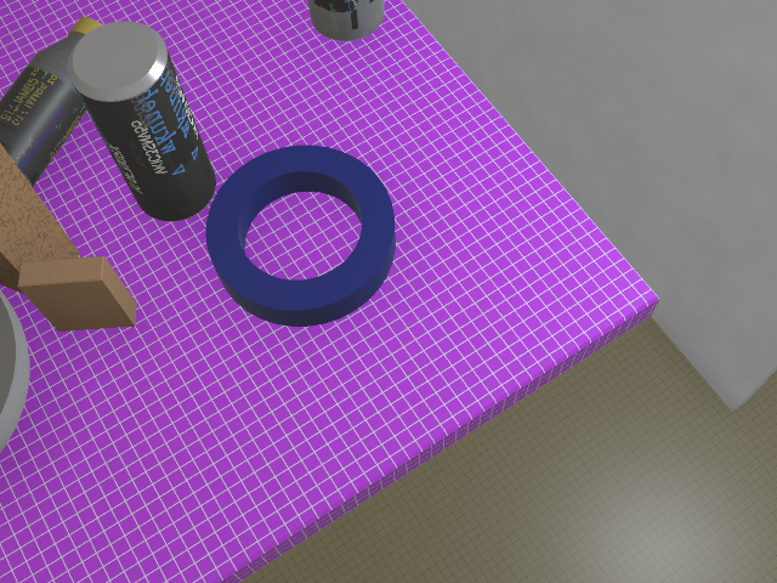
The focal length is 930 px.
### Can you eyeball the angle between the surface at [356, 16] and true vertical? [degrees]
0

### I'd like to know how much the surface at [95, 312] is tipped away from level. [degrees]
90

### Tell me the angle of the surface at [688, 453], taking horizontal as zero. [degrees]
0

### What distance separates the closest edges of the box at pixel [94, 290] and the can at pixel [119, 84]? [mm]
57

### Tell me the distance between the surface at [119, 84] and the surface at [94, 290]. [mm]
117

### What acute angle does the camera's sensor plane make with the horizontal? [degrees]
26

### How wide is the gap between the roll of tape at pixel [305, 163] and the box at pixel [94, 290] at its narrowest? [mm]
53

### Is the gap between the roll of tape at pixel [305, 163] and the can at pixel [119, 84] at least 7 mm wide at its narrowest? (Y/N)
Y

